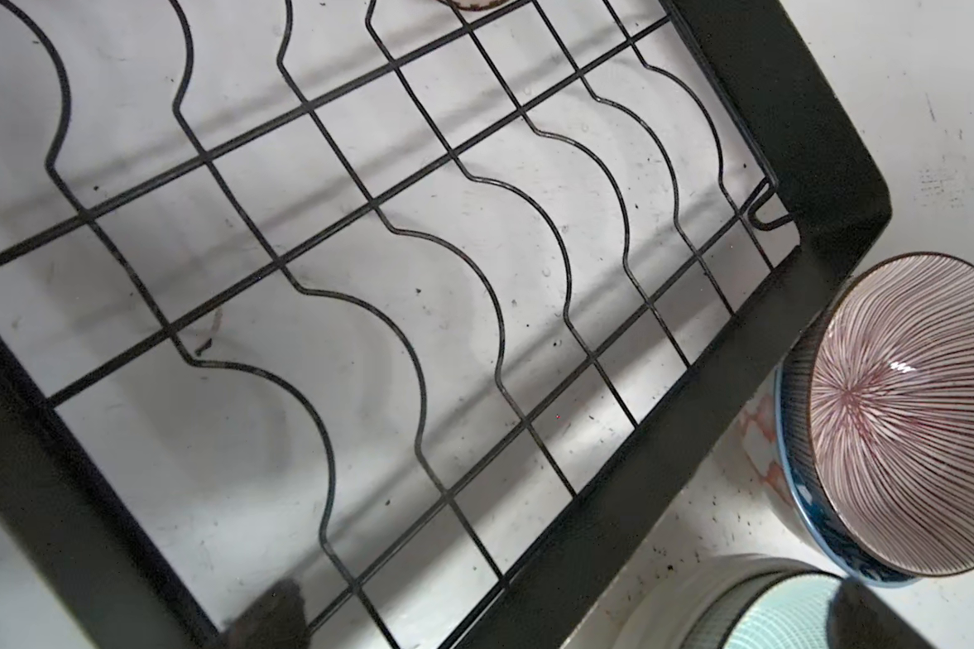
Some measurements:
Between the dish rack at x=753, y=58 and the blue bowl at x=798, y=487, which object is the farther one from the gripper's fingertips?
Answer: dish rack
Imagine someone sliding the cream bowl at x=641, y=627 over to the blue bowl at x=798, y=487. Right or left, in the image?
Answer: right
Which way in the image should the gripper move, vertically, to close in on the cream bowl at x=641, y=627? Reply with up or down.
Answer: down
